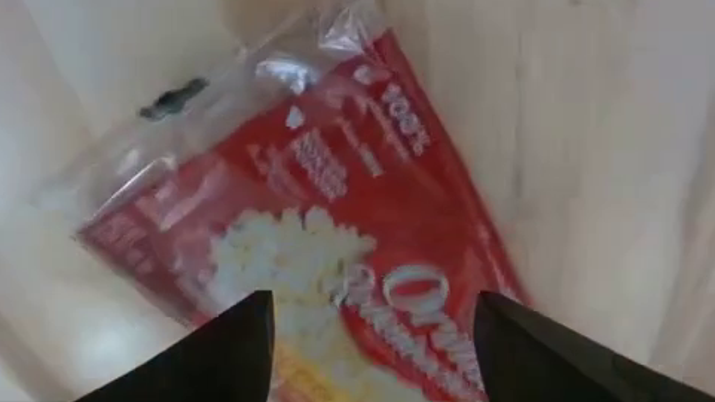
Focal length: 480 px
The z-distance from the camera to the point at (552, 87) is 112 mm.
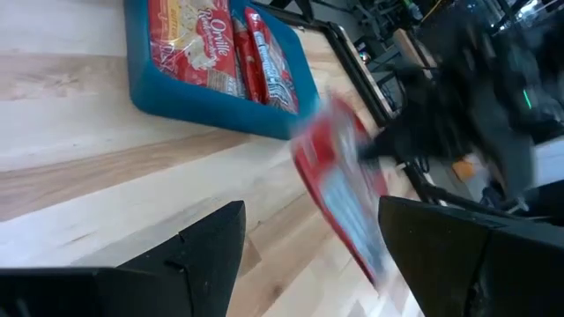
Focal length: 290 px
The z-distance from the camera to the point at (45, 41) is 273 mm.
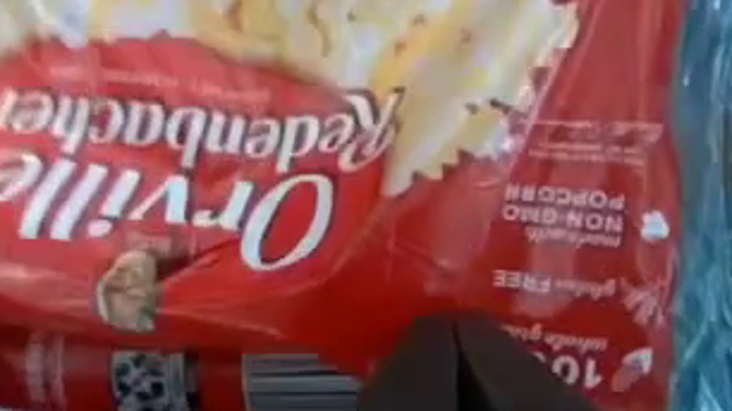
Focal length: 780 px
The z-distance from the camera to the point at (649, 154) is 111 mm.
